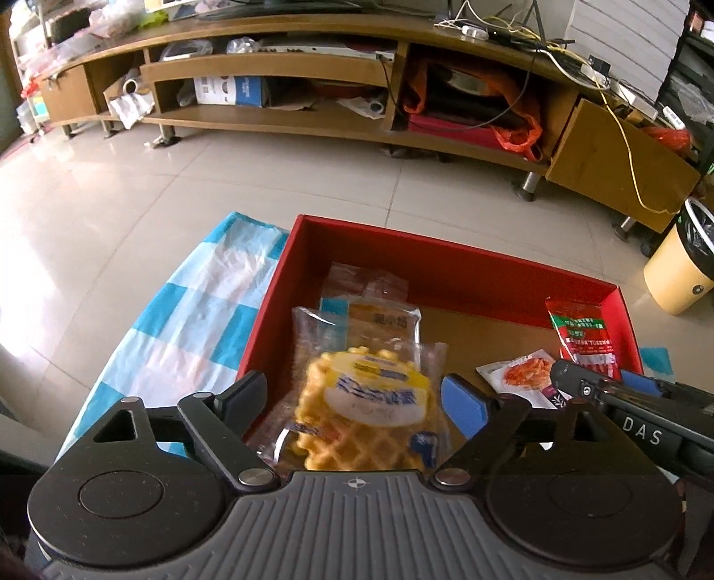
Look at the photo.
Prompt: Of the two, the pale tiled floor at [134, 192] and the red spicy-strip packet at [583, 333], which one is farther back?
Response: The pale tiled floor.

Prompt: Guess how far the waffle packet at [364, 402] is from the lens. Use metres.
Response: 0.162 metres.

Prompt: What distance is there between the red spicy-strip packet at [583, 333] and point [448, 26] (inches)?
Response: 30.4 inches.

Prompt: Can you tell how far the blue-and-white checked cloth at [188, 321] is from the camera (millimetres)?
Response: 256 millimetres.

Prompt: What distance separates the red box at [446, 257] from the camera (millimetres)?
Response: 243 millimetres.

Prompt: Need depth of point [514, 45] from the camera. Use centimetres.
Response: 52.8 centimetres.

